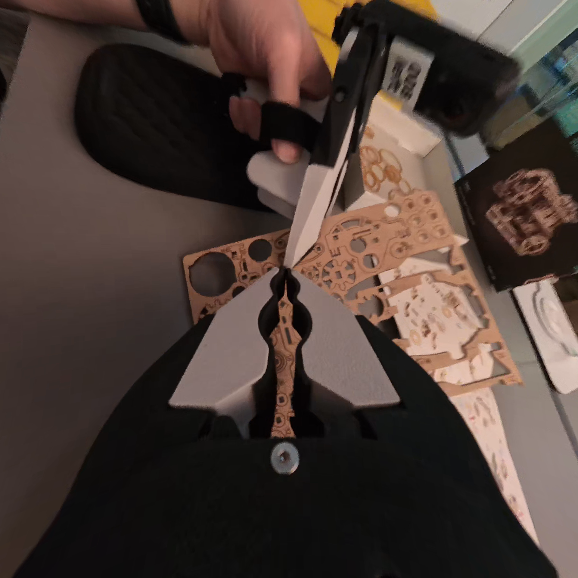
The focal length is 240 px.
The surface at [47, 391] and the surface at [528, 464]: which one is nearer to the camera? the surface at [47, 391]
The surface at [280, 135] and the surface at [271, 502]: which one is nearer to the camera? the surface at [271, 502]
The surface at [222, 90] and the surface at [524, 322]: which one is nearer to the camera? the surface at [222, 90]
how far is the surface at [524, 322] from the surface at [222, 90] in real life
I need it in cm. 50.6 centimeters
